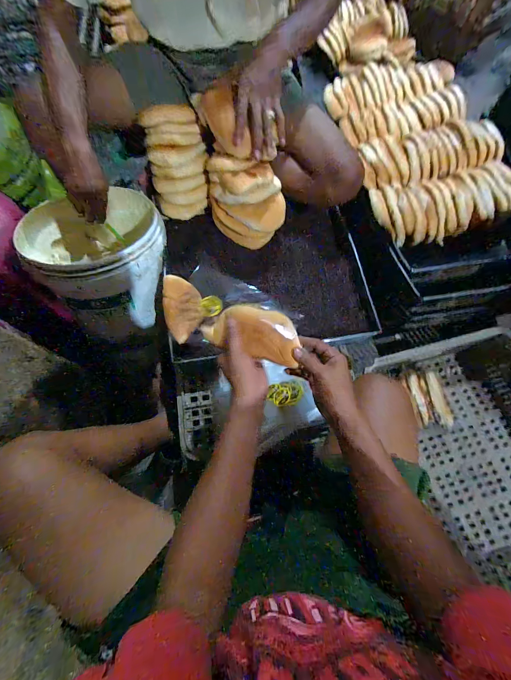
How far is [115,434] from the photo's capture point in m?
0.60

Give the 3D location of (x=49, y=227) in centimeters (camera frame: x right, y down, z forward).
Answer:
(-50.7, -27.4, 65.4)

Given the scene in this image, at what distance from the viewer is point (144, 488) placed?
2.063 feet

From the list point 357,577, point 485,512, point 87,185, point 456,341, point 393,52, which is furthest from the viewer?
point 393,52

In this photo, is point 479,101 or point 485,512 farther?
point 479,101

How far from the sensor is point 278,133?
1.885 feet

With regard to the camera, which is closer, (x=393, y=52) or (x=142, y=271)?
(x=142, y=271)

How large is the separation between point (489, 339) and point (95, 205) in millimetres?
1104

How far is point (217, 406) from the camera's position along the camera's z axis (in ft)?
2.06

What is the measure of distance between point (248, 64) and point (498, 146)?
2.593 ft

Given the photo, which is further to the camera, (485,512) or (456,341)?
(456,341)

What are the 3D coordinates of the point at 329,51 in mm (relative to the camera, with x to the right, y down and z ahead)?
(328, -1334, 1327)

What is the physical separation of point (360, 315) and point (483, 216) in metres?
0.49

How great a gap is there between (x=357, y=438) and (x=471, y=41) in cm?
191.8

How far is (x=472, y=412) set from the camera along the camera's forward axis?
33.55 inches

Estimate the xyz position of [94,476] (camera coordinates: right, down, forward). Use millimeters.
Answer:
(-320, 268, 536)

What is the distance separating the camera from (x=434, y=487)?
77.9 cm

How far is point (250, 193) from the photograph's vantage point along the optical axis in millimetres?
604

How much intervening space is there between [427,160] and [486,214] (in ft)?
0.73

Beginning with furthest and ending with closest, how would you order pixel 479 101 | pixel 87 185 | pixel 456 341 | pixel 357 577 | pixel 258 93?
pixel 479 101
pixel 456 341
pixel 87 185
pixel 258 93
pixel 357 577

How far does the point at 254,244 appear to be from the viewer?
2.303ft

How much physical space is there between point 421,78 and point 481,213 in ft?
1.81

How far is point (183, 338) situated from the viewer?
62.0cm
